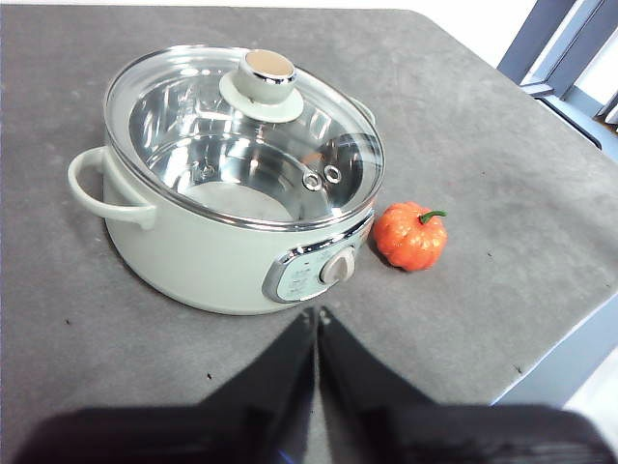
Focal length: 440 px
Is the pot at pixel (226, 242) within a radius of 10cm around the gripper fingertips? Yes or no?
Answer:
No.
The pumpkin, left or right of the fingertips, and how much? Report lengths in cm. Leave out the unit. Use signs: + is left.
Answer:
-10.3
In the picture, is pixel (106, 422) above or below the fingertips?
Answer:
Below.
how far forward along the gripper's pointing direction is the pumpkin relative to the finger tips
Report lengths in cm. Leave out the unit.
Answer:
33.2
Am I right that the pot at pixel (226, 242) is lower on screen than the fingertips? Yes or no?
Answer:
No.
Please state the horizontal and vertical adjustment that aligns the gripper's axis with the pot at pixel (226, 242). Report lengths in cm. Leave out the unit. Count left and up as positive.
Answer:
[6.4, -4.4]
